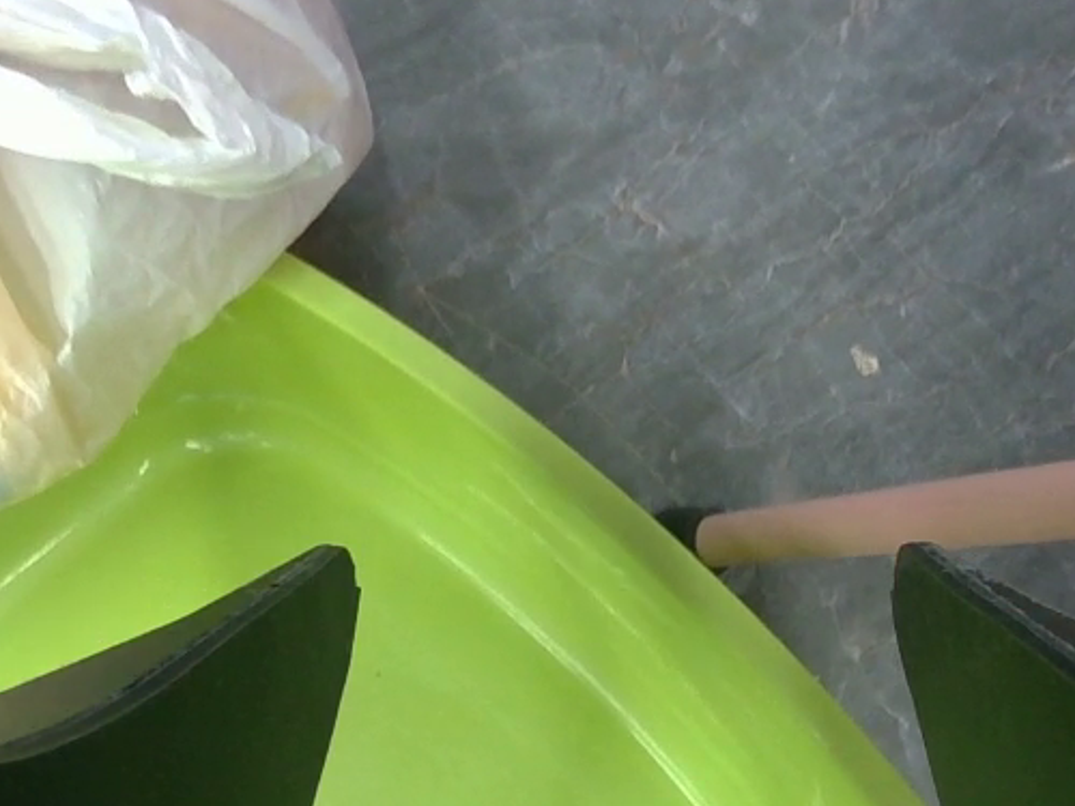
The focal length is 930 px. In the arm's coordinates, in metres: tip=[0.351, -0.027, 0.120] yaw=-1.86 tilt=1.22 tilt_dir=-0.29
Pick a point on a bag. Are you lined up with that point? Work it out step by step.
Bag: at (50, 121)
Spot straight below the gripper: (626, 623)
Offset right in the picture ≈ -0.078 m
Offset up in the picture ≈ 0.051 m
Picture right, in the arm's axes = (cos(yaw), sin(yaw)) = (cos(-1.86), sin(-1.86)) = (-0.285, -0.958)
Picture up, in the arm's axes = (-sin(yaw), cos(yaw)) = (0.958, -0.285)
Move = offset right · picture right + offset up · picture up = -0.078 · (-0.285, -0.958) + 0.051 · (0.958, -0.285) = (0.071, 0.060) m
Goal = tip + move = (0.351, -0.027) + (0.071, 0.060) = (0.422, 0.033) m
Length of the move = √(0.071² + 0.060²) = 0.093 m
Lined up (within 0.02 m)? 0.093 ≥ 0.02, so no
